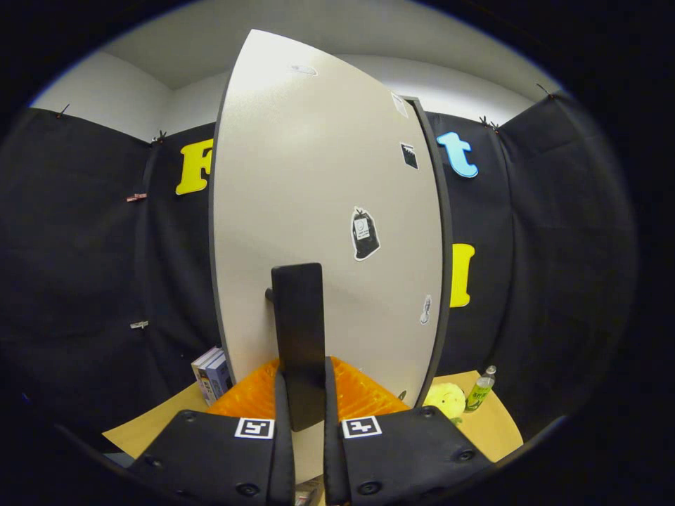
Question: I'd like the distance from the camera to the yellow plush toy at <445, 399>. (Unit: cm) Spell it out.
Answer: Fifty centimetres.

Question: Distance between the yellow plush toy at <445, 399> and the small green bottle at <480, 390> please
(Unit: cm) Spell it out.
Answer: Twelve centimetres.

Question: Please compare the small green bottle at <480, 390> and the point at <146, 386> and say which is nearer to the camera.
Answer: The small green bottle at <480, 390>.

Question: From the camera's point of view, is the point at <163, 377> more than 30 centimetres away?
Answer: Yes.

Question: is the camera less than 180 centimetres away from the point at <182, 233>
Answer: Yes.

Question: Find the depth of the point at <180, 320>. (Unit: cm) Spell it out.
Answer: Eighty-one centimetres.

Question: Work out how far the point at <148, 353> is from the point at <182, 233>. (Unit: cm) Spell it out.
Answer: Sixty-nine centimetres.

